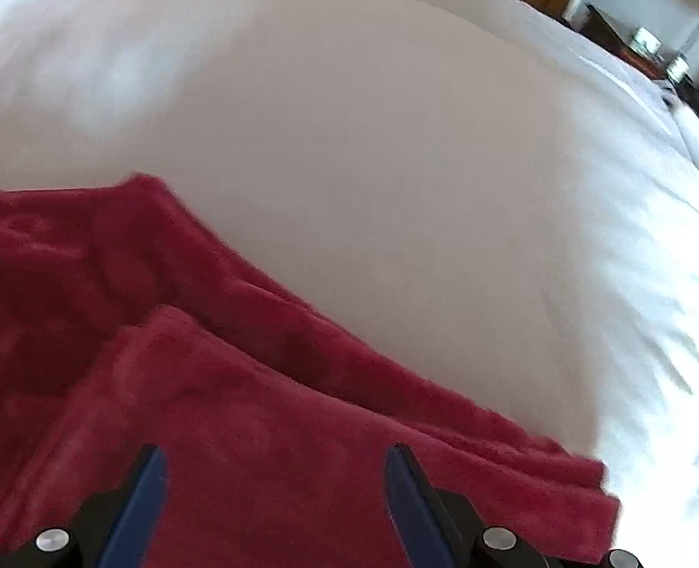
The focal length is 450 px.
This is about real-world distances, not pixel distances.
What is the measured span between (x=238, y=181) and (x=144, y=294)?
0.409 feet

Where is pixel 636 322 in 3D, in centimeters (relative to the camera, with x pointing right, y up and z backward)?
(26.4, -2.4, -34.5)

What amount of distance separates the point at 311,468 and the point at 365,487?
25 millimetres

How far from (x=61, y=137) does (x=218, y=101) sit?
133mm

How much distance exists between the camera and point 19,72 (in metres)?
0.322

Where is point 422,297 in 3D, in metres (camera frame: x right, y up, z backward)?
(0.049, -0.008, -0.300)

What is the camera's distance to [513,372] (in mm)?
293

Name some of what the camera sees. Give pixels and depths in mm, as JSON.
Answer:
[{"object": "white bed", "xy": [350, 119], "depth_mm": 359}, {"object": "pants", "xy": [1, 330], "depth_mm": 184}]

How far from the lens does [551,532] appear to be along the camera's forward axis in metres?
0.185

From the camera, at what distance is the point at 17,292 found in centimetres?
19.5

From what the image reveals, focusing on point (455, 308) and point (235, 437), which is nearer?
point (235, 437)

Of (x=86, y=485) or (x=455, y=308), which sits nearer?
(x=86, y=485)

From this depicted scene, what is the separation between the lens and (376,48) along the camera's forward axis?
1.378 ft

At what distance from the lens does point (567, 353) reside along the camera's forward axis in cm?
31.3

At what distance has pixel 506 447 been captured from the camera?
0.217 metres

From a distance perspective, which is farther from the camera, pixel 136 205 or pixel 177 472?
pixel 136 205

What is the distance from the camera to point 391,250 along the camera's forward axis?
31.1cm

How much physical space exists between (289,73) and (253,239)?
18.5 cm
